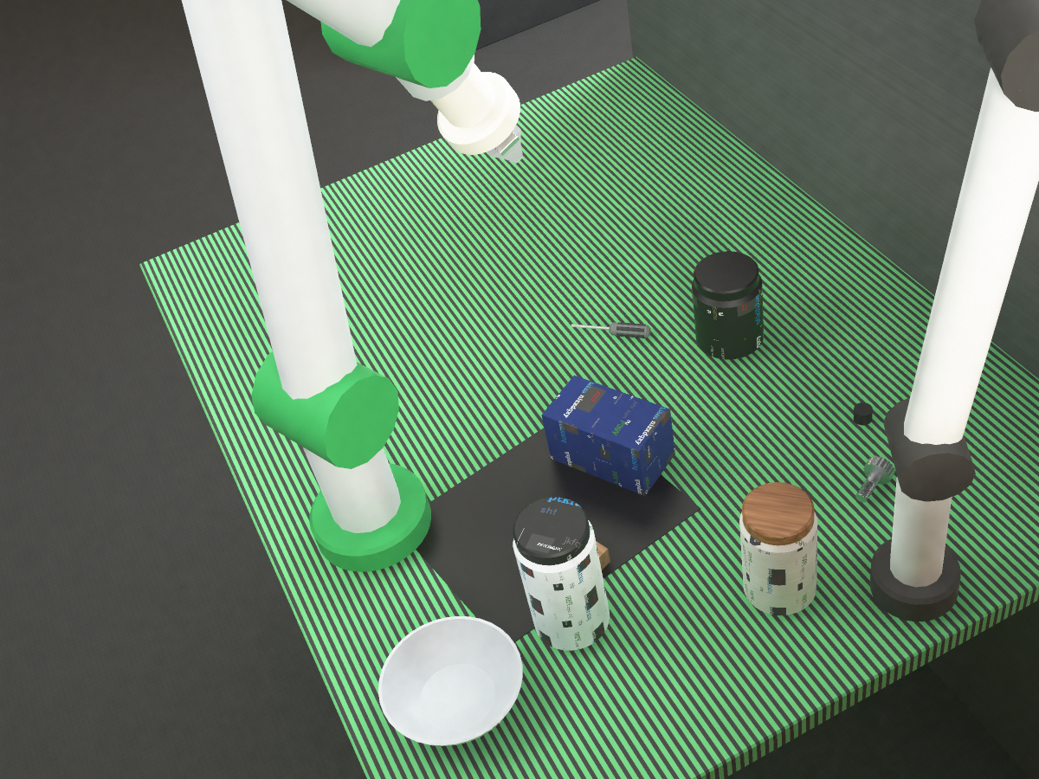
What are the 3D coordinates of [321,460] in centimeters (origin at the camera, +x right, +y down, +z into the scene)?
(-19.2, 6.9, 120.1)

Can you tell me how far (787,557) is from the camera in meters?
1.099

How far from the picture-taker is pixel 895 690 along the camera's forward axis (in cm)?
186.6

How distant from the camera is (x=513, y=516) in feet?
4.281

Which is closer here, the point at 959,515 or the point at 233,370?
the point at 959,515

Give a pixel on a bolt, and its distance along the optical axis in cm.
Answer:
(875, 476), 124.1 cm

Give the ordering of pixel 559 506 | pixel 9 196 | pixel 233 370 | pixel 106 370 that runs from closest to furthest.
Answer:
1. pixel 559 506
2. pixel 233 370
3. pixel 106 370
4. pixel 9 196

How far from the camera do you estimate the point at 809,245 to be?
153.2 cm

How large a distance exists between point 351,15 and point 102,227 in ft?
7.453

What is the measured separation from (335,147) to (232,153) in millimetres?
2236

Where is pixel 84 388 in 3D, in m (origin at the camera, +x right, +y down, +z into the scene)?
(-0.935, -0.003, 2.664)

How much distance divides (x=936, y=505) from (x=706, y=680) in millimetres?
263

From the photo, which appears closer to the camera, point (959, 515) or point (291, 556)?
point (959, 515)

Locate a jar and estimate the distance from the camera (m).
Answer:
(778, 548), 1.094 m

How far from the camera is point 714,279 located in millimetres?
1358

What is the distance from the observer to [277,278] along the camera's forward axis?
41.57 inches

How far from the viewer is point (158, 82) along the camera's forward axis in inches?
140.08

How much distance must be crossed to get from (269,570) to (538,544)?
1248 millimetres

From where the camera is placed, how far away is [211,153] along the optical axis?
3244 millimetres
